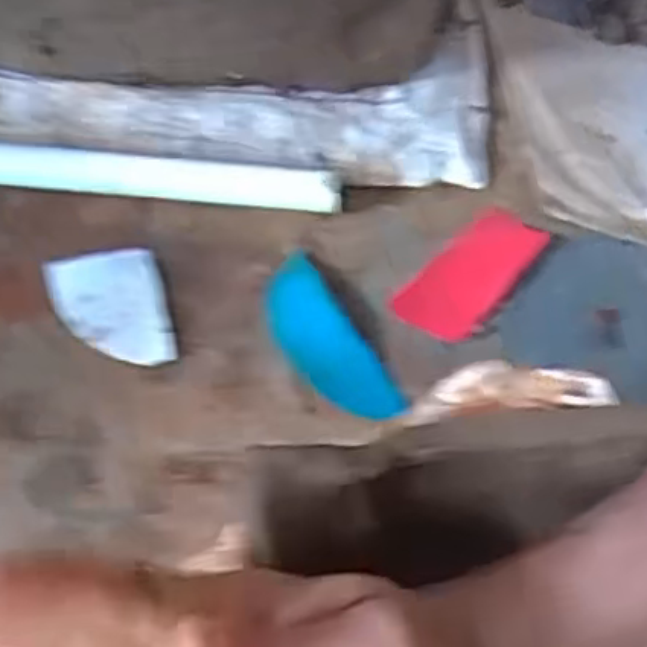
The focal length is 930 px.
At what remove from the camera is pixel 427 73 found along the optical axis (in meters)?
0.637

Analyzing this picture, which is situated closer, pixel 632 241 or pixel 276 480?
pixel 276 480

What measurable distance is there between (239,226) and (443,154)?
0.142m

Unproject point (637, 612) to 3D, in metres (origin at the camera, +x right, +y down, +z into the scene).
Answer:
(0.106, 0.096, 0.328)

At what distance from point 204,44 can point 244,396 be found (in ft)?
0.767

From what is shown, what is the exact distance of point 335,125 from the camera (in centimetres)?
60.5

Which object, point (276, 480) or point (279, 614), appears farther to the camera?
point (276, 480)

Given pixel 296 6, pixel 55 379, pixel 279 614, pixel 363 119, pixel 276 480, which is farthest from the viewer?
pixel 363 119

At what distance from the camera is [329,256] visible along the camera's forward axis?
54.5 centimetres

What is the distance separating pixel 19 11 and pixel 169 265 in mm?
191

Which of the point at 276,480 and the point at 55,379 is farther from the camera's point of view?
the point at 55,379

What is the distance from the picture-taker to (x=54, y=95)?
60.7cm

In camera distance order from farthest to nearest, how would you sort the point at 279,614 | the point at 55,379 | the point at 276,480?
1. the point at 55,379
2. the point at 276,480
3. the point at 279,614

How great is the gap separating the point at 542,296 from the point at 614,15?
274 mm

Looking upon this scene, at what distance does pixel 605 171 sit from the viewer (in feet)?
1.962

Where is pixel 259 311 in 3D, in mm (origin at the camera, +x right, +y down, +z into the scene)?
(-35, -8, 523)

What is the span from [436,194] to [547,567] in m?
0.296

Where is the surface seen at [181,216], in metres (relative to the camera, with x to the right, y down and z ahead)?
(-0.084, -0.064, 0.553)

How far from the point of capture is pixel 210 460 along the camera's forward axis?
468 mm

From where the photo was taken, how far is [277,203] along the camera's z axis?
56.7 cm

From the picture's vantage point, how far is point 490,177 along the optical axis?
0.588 metres

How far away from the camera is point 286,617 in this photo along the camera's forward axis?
0.959 ft

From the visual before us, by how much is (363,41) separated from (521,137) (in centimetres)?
12.6
